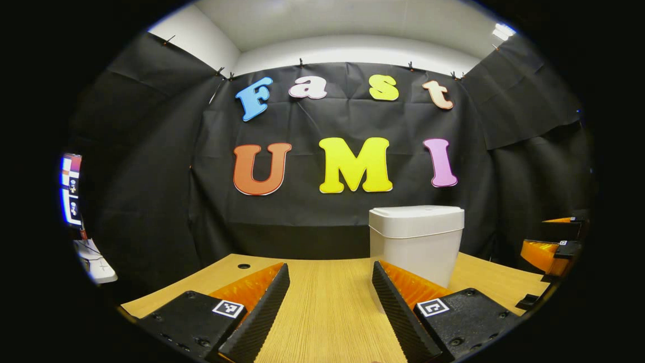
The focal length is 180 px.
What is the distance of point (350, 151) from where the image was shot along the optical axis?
0.81 metres

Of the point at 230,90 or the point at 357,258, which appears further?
the point at 230,90

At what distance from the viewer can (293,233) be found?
0.70 meters

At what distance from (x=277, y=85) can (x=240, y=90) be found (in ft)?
0.77

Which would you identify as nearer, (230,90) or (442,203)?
(442,203)

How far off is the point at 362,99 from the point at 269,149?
59.1 centimetres

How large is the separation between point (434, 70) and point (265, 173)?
1420mm

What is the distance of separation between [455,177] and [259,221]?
0.98 metres

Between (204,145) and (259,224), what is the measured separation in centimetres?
54.3

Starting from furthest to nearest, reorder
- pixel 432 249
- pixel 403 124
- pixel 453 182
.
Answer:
pixel 403 124
pixel 453 182
pixel 432 249

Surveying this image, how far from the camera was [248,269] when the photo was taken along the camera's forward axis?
20.35 inches

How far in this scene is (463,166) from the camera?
2.406 feet

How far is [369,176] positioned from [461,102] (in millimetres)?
881

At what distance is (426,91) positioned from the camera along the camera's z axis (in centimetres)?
87.6

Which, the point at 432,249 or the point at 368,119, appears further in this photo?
the point at 368,119

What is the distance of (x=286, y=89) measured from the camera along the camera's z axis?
88.8 centimetres

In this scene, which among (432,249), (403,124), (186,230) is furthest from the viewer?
(403,124)

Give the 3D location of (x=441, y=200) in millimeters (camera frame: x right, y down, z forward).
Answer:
(600, 104, 757)

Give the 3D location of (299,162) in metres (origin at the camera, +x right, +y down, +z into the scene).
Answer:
(-0.102, -0.095, 0.791)

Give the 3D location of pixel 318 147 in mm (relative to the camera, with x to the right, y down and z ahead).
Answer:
(-18, -179, 807)

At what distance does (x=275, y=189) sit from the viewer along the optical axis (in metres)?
0.75

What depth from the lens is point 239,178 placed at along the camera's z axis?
0.76 m

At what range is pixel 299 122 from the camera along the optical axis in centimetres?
84.1
